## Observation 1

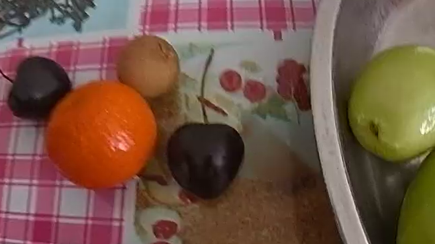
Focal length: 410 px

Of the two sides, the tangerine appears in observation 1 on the left.
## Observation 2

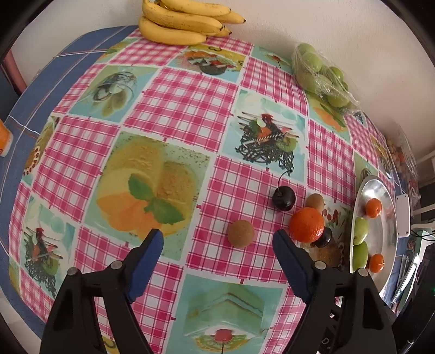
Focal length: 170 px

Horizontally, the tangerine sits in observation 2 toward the right.
